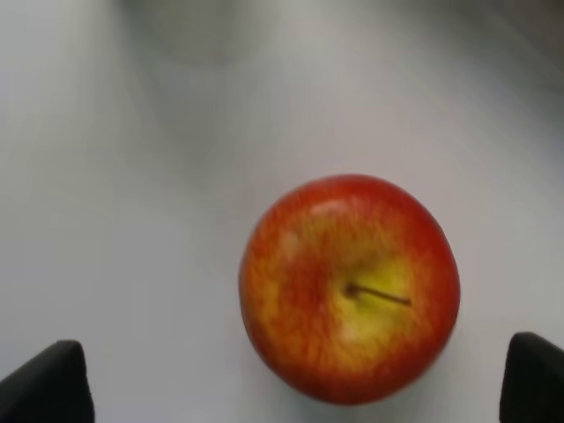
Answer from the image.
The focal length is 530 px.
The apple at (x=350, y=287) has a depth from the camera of 17.4 centimeters.
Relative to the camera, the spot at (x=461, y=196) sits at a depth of 23.8 centimeters.
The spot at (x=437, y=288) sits 17.0 centimeters from the camera.
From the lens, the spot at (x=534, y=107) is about 23.6 centimeters away.
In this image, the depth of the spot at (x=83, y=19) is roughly 24.0 centimeters.
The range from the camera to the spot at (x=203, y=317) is 24.3 centimeters.
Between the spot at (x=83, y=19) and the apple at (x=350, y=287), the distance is 17.0 centimeters.
